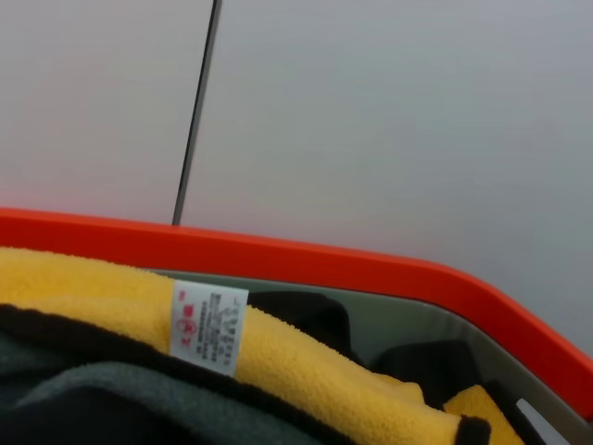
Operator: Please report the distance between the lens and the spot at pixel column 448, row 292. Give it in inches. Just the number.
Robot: 13.5
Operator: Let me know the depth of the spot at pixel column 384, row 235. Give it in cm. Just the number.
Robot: 34.1
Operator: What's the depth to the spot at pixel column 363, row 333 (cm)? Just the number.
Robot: 34.8
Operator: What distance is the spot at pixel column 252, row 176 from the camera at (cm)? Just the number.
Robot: 30.5
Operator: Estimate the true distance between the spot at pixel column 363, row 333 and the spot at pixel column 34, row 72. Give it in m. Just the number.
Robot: 0.229
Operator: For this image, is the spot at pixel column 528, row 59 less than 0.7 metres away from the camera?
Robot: Yes.
